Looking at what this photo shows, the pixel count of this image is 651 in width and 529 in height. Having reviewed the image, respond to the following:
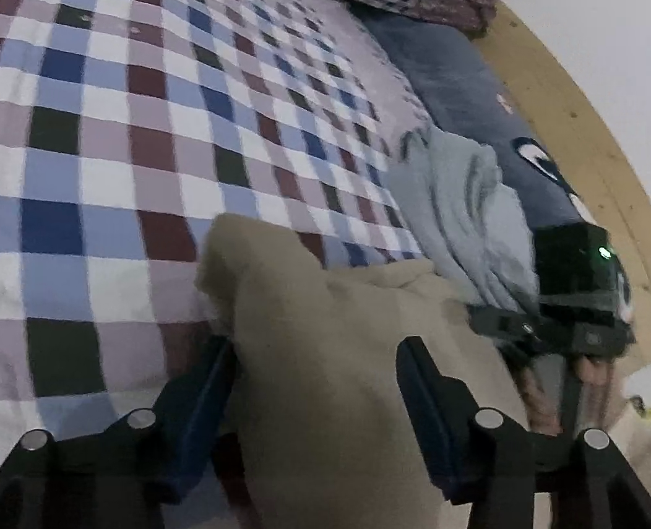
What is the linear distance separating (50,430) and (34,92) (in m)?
0.139

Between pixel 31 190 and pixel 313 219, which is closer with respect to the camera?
pixel 31 190

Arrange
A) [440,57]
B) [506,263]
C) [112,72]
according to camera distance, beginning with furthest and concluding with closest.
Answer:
[440,57], [506,263], [112,72]

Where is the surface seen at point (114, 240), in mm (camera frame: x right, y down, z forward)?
(-78, -8, 126)

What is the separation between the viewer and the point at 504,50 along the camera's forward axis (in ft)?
2.972

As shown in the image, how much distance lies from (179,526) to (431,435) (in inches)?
2.97

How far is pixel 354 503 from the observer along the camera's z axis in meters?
0.096

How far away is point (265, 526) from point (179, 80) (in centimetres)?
22.3

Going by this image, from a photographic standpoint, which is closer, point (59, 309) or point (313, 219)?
point (59, 309)

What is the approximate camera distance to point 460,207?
1.273 feet

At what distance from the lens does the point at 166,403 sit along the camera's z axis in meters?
0.078

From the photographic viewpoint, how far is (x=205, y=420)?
0.080 m

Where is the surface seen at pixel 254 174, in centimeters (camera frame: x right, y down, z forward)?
(-4.1, -5.2, 21.2)

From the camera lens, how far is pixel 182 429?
70 millimetres

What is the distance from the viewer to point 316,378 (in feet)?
0.353

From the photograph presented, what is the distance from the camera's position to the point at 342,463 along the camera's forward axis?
10.1 cm

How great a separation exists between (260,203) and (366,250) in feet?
0.334

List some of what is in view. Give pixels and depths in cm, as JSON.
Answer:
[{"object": "pale blue garment", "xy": [474, 215], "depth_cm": 40.1}, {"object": "beige garment", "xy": [320, 376], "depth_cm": 10.8}, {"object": "checked bedsheet", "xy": [72, 129], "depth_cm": 12.8}]
